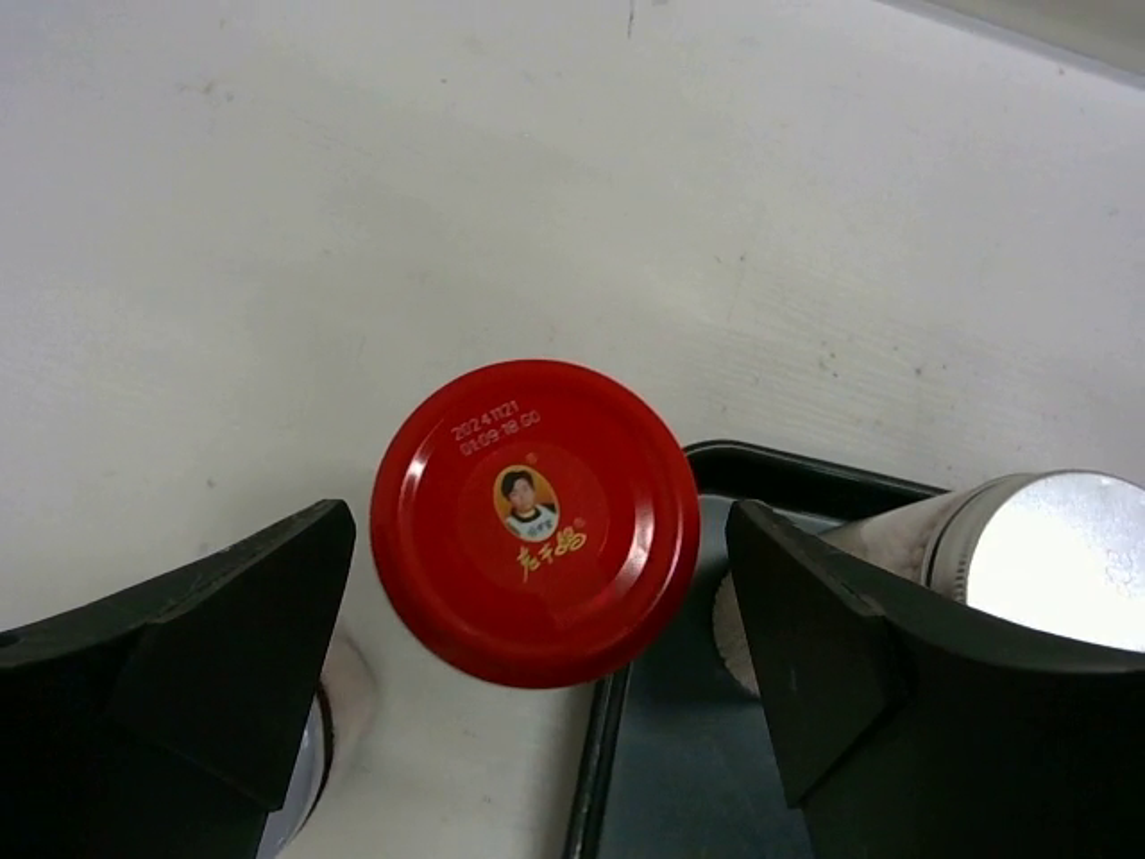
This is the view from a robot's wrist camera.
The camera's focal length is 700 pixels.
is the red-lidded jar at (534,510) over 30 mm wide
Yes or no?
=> yes
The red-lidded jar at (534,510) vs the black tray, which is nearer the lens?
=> the red-lidded jar
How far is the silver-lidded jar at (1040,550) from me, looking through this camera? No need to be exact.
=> roughly 131 mm
